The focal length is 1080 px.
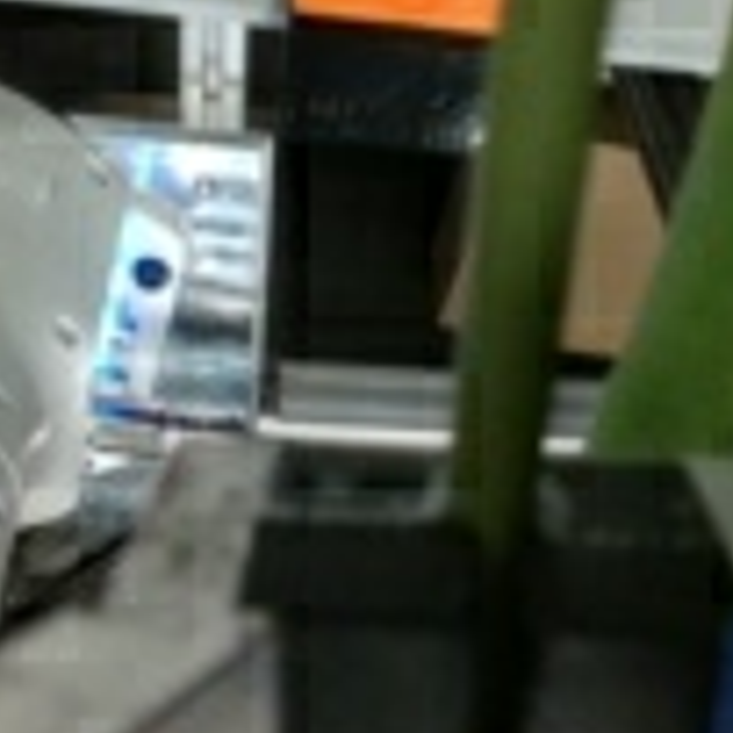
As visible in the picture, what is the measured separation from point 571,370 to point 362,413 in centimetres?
87.9

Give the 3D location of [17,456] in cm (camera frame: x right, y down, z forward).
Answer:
(-11.1, 2.9, 35.8)

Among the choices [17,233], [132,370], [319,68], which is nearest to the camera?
[319,68]

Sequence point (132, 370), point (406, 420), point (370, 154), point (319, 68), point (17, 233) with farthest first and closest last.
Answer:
point (370, 154) → point (406, 420) → point (132, 370) → point (17, 233) → point (319, 68)

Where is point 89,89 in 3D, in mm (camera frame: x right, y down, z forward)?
(-104, -105, 424)

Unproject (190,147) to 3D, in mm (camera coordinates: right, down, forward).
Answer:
(-71, -89, 450)

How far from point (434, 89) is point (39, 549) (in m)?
1.799

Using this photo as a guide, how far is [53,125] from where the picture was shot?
42.0 centimetres

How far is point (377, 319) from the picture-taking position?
5.385 feet

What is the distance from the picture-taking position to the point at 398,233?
1.585 m

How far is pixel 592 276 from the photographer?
124.5cm

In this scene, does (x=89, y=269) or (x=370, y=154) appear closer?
(x=89, y=269)

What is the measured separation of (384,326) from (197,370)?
1.140 metres

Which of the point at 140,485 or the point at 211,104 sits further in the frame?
the point at 140,485

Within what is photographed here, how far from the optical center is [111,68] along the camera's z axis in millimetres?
427

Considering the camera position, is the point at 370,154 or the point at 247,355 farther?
the point at 370,154

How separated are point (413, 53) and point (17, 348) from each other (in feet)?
0.544

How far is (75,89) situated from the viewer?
42.2 centimetres

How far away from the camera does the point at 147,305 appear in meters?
0.477

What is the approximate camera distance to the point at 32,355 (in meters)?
0.379

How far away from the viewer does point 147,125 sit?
1.441ft

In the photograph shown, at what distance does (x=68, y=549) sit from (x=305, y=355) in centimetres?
61.9

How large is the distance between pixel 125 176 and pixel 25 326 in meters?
0.096
